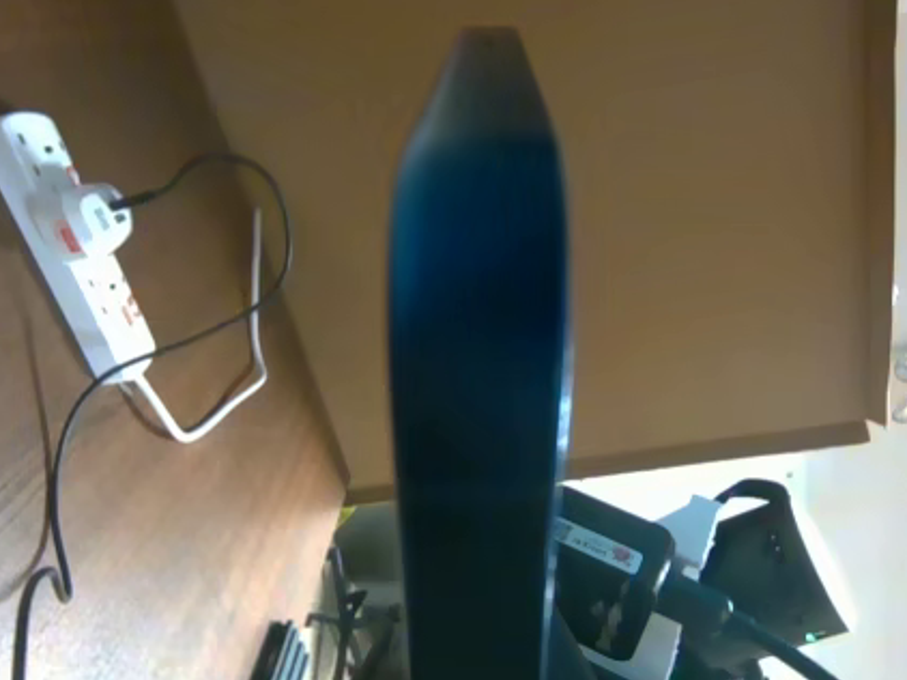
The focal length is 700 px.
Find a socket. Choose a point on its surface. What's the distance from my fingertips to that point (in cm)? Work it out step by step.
Where the fingertips would meet: pixel (487, 614), depth ≈ 9.5 cm
Socket: pixel (16, 138), depth ≈ 48.3 cm
Forward = object depth - fingertip depth = 48.3 - 9.5 = 38.8 cm
Right of the fingertips ≈ -33.4 cm
Down from the fingertips ≈ -19.3 cm
Total distance = √(forward² + right² + down²) = √(38.8² + (-33.4)² + (-19.3)²) = 54.7 cm
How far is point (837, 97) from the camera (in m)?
0.801
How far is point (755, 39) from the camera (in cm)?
77.9
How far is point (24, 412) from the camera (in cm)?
47.5
